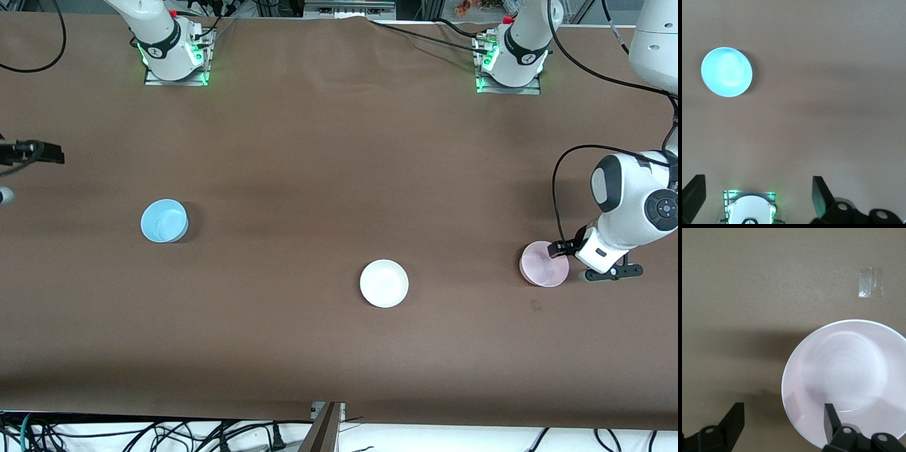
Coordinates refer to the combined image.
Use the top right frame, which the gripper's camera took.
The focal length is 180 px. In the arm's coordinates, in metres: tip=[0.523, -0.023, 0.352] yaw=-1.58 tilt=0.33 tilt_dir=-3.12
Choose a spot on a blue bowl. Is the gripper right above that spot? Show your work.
Blue bowl: at (726, 71)
Going straight down, the gripper lands at: (765, 78)
Gap right in the image ≈ -0.100 m
Gap up in the image ≈ 0.020 m
Image right, in the arm's axes = (cos(yaw), sin(yaw)) = (cos(-1.58), sin(-1.58)) = (-0.009, -1.000)
Image up, in the arm's axes = (-sin(yaw), cos(yaw)) = (1.000, -0.009)
Move = gap right × image right + gap up × image up = -0.100 × (-0.009, -1.000) + 0.020 × (1.000, -0.009) = (0.021, 0.100) m
New position = tip + move = (0.523, -0.023) + (0.021, 0.100) = (0.544, 0.077) m
Length of the move = √(0.021² + 0.100²) = 0.102 m
Lined up (within 0.02 m)? 0.102 ≥ 0.02, so no
